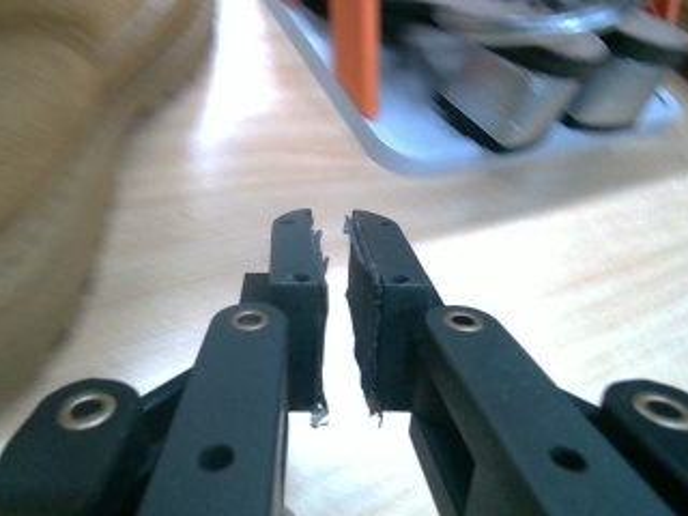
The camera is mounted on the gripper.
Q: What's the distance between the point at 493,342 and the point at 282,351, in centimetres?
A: approximately 3.2 centimetres
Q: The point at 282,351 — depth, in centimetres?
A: approximately 6.8 centimetres
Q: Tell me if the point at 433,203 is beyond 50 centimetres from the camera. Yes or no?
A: no
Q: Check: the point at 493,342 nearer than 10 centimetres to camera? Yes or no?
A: yes
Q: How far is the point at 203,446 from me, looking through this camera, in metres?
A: approximately 0.051 metres
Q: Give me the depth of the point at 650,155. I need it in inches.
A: approximately 12.1 inches
